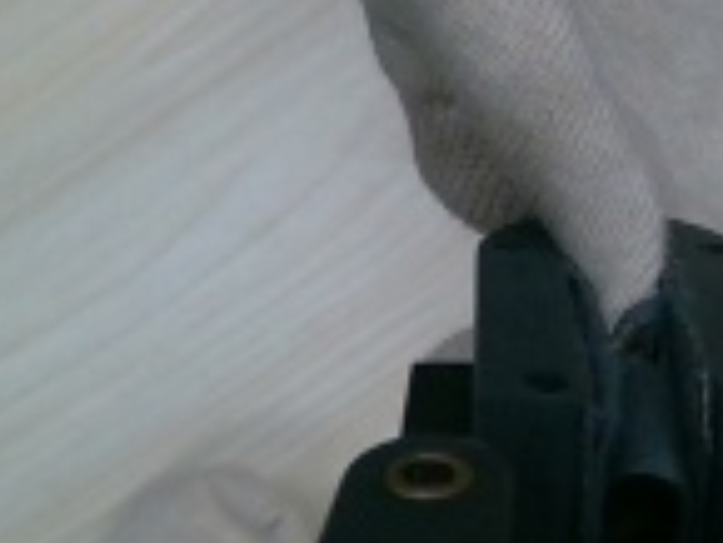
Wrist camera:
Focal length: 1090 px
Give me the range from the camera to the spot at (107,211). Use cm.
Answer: ~35.3 cm
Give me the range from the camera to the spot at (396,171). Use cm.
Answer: ~33.9 cm
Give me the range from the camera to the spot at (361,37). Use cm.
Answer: ~35.0 cm
